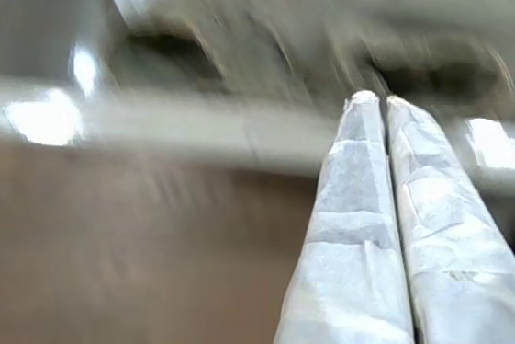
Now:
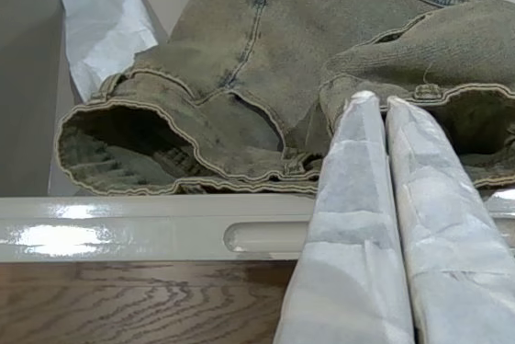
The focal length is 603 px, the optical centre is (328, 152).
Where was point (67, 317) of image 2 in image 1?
[62, 192]
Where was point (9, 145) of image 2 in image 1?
[46, 36]
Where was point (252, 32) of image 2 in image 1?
out of view
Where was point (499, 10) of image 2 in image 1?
out of view
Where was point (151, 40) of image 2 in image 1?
out of view
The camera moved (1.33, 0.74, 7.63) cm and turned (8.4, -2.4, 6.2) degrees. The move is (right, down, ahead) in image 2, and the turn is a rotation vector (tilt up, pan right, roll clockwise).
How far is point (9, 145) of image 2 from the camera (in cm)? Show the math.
Same point in image 1: (46, 36)
Lens distortion: small
With the camera's turn undone = (46, 36) rotated by (-8.4, 2.4, -6.2) degrees = (74, 156)
Parallax in x = 74 - 9 = 65 px
Pixels from centre = 74 - 328 = -254 px
Depth = (focal length · move right - pixels from centre · move ahead) / parallax = (603 · 1.33 - (-254) · 7.63) / 65 = (801.99 - (-1938.02)) / 65 = 2740.01 / 65 = 42.2 cm
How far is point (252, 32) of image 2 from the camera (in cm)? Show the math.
Same point in image 1: out of view, so can't triangulate
Depth by eye ≈ 45.8 cm
